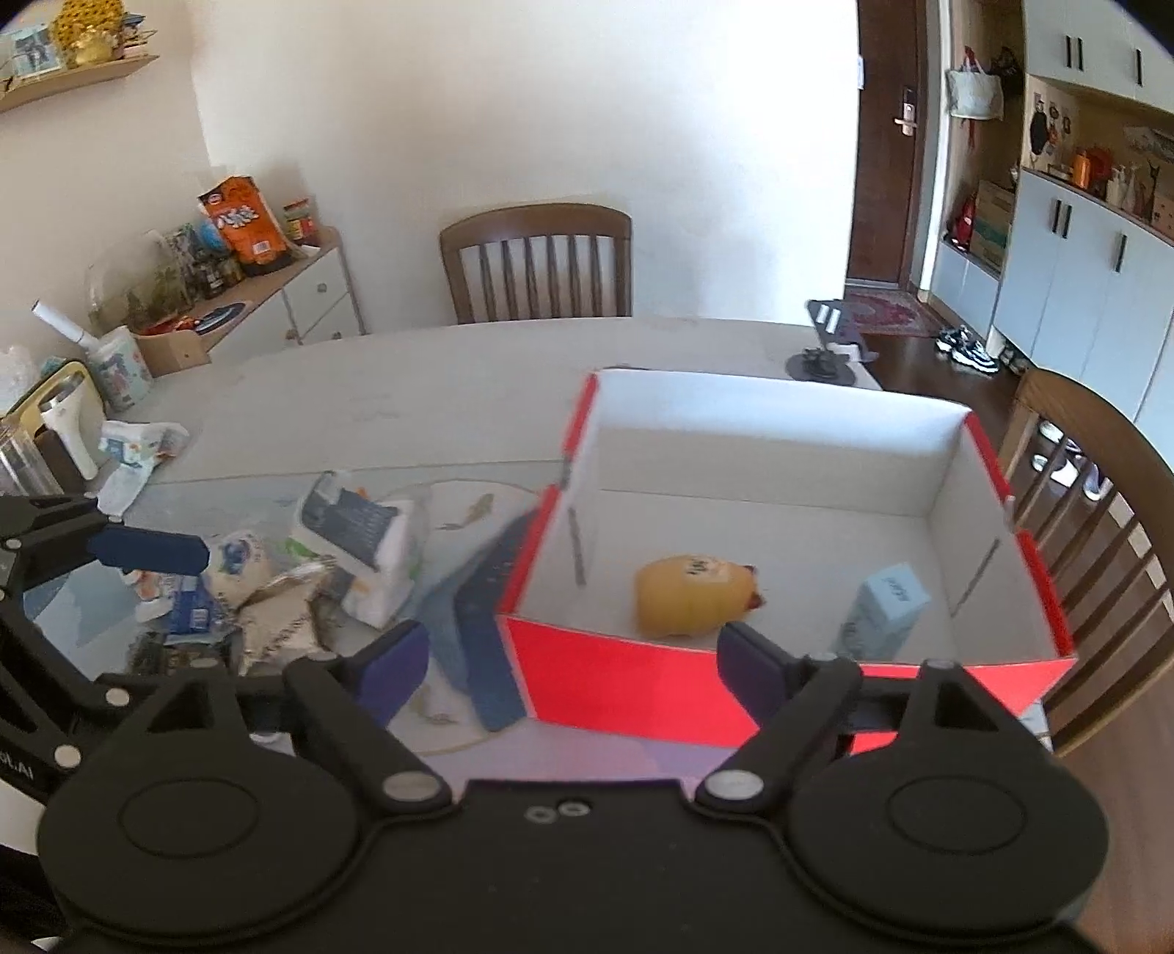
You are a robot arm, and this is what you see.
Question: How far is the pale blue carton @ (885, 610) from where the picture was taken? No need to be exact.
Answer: 249 millimeters

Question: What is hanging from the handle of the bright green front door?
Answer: The door is dark brown, not green.

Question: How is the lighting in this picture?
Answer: The room is fairly bright, with the pale back wall well lit and the gripper in front looking dark.

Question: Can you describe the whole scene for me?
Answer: A black gripper reaches over a dining table in a home, where an open box holds a couple of items and packets lie to the left. Wooden chairs stand around the table. Behind it are a plain wall, a low cabinet with snacks, and an entryway with a door and tall cupboards.

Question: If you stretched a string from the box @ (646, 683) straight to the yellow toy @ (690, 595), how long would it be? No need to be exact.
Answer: 83 millimeters

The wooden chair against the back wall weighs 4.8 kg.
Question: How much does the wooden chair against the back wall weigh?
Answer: 4.8 kg

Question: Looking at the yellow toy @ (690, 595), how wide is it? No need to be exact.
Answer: 50 millimeters

